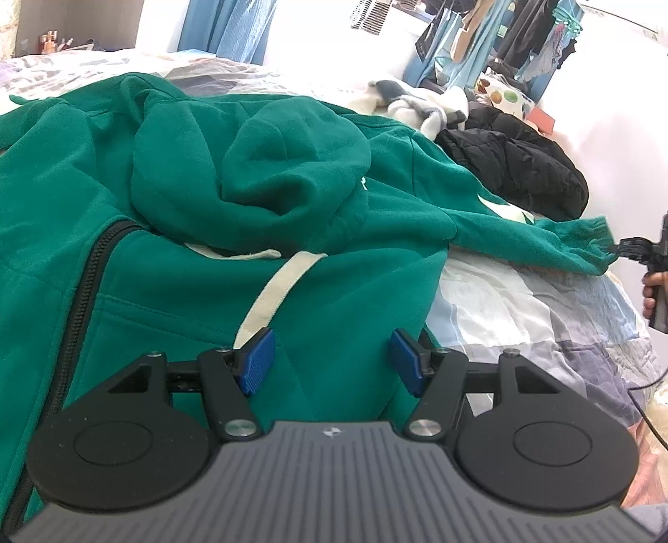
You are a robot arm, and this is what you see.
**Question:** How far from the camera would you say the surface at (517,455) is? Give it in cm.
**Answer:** 4.5

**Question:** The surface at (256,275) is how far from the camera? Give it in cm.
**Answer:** 18.0

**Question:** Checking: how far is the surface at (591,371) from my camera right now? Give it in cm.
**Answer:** 30.0

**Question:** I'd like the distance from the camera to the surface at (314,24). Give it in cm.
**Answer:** 167.5

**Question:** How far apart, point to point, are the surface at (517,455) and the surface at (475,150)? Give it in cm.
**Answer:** 57.5

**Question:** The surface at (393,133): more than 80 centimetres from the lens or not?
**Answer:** no

